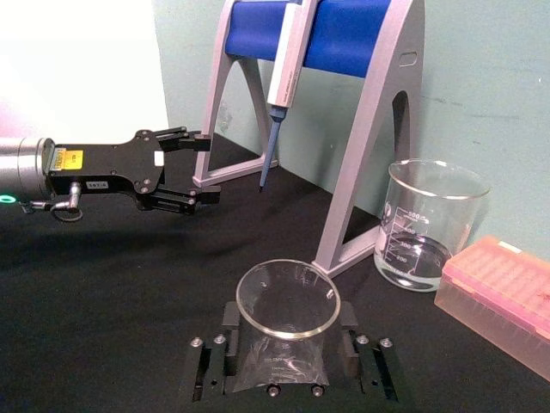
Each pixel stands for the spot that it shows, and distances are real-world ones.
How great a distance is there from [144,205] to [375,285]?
250mm

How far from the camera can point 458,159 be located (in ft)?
1.235

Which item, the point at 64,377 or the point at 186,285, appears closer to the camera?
the point at 64,377

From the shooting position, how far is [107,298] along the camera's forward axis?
1.101 feet

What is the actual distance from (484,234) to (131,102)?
0.948 meters

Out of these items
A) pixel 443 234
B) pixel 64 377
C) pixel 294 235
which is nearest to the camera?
pixel 64 377

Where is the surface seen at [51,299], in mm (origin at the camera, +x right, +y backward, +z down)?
(-219, -332, 92)

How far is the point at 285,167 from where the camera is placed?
0.635 metres

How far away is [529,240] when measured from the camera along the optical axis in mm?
342

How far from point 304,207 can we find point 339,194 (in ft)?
0.542

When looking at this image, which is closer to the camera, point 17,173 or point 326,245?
point 17,173

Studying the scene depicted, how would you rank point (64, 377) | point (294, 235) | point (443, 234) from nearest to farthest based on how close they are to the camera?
point (64, 377), point (443, 234), point (294, 235)

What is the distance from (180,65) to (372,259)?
0.732m

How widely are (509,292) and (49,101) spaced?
103.2 cm

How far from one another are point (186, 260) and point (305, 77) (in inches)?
13.11

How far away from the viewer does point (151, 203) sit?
0.310 meters

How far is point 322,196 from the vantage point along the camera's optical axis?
544 mm

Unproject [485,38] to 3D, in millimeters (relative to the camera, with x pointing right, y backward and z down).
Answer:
(204, -321, -161)

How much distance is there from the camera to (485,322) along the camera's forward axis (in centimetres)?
30.2

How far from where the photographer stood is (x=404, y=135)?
36.6 cm

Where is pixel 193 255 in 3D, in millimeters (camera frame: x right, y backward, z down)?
(-93, -399, 58)

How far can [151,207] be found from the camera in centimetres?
31.4

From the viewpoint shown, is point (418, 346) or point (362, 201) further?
point (362, 201)
